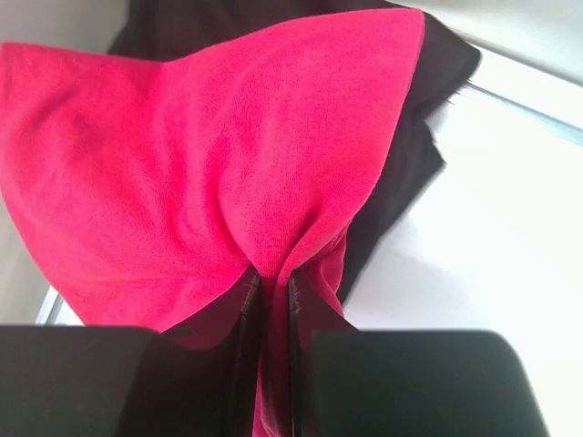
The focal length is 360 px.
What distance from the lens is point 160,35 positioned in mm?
254

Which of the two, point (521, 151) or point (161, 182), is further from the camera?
point (521, 151)

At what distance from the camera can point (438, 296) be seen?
0.208 meters

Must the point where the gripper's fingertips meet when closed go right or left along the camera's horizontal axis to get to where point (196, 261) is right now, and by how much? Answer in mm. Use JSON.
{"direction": "left", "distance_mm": 37}

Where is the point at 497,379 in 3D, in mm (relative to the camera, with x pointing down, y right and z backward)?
(14, 18, -31)

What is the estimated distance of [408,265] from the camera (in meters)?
0.212

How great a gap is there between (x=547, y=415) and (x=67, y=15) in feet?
1.242

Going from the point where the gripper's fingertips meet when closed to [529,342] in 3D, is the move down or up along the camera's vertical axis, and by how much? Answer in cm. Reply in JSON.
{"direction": "down", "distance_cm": 5.1}

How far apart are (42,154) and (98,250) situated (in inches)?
2.33

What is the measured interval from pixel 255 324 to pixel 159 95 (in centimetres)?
15.8

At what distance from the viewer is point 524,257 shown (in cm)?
19.6

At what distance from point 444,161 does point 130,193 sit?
0.559 feet

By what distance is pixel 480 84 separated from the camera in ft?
0.658

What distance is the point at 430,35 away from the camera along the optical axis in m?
0.208

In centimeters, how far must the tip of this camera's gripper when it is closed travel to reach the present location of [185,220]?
4.9

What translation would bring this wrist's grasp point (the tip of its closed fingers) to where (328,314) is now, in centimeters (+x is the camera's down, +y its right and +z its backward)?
(0.6, 1.5, 6.3)

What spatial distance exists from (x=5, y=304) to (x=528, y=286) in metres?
0.376

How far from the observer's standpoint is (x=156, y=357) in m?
0.033

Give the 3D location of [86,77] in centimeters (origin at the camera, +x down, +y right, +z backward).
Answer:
(-7.8, -11.1, -19.1)

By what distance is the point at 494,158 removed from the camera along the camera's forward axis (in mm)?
199

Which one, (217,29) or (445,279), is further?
(217,29)

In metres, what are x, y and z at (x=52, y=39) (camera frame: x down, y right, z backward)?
(-0.121, -0.158, -0.234)

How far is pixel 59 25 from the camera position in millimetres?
233

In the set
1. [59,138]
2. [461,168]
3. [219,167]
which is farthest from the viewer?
[461,168]

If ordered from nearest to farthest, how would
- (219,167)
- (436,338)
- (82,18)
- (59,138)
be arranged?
(436,338) < (219,167) < (59,138) < (82,18)

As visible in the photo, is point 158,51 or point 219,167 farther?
point 158,51

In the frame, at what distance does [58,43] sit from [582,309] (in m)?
0.359
